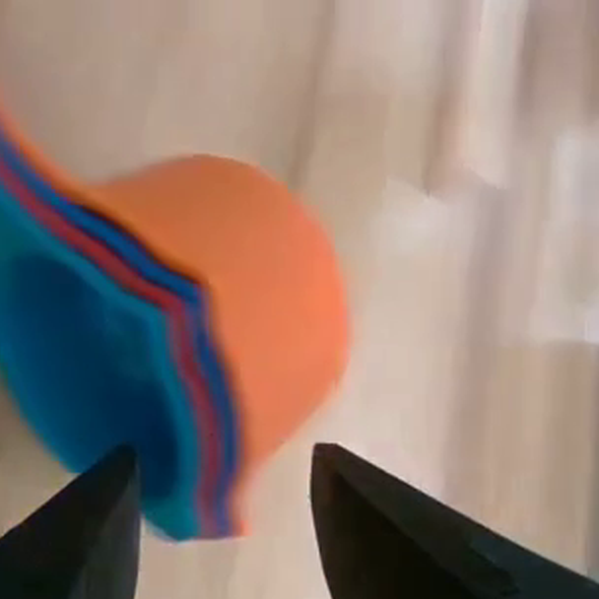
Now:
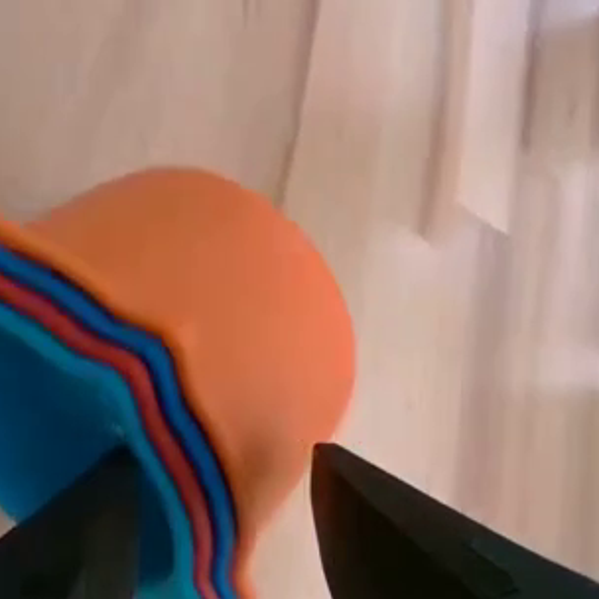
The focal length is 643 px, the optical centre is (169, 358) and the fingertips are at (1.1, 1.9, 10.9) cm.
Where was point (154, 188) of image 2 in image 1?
[197, 171]
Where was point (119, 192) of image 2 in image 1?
[168, 171]
